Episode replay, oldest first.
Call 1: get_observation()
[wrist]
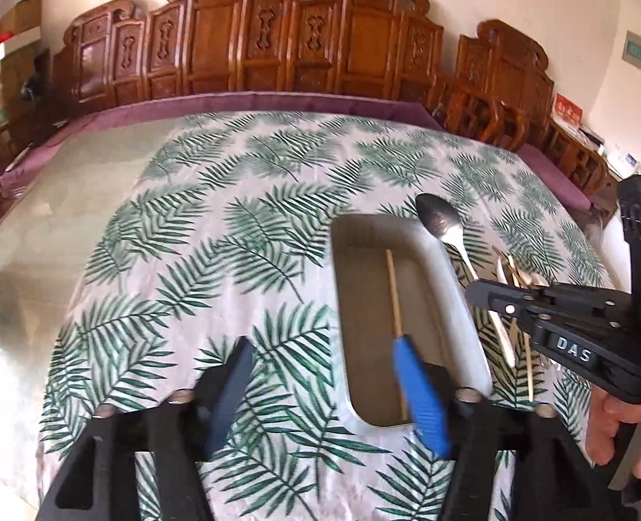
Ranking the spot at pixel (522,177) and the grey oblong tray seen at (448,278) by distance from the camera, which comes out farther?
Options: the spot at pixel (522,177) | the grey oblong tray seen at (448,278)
the spot at pixel (522,177)
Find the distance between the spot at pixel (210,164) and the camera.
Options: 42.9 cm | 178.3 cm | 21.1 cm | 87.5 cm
42.9 cm
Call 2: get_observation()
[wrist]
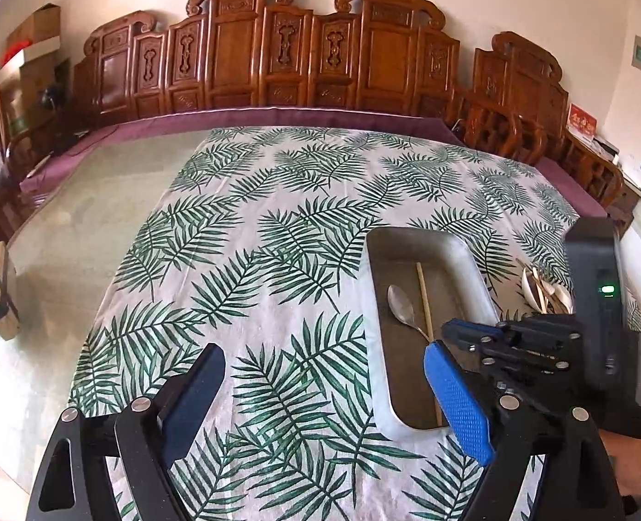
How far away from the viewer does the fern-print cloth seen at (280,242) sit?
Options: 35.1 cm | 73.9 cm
35.1 cm
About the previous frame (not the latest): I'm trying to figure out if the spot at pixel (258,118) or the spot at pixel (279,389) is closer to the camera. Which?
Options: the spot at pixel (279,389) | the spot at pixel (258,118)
the spot at pixel (279,389)
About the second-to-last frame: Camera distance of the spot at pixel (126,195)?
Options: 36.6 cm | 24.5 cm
36.6 cm
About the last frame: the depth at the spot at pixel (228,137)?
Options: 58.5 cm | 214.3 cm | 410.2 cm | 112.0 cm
58.5 cm
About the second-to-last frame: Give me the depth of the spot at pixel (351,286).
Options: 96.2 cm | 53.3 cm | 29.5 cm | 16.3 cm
29.5 cm
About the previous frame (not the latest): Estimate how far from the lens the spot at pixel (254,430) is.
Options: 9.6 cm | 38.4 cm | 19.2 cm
19.2 cm
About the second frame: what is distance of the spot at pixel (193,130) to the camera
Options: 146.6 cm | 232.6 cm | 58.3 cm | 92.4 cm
92.4 cm
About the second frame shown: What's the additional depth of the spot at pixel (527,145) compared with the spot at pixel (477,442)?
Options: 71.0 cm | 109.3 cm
71.0 cm
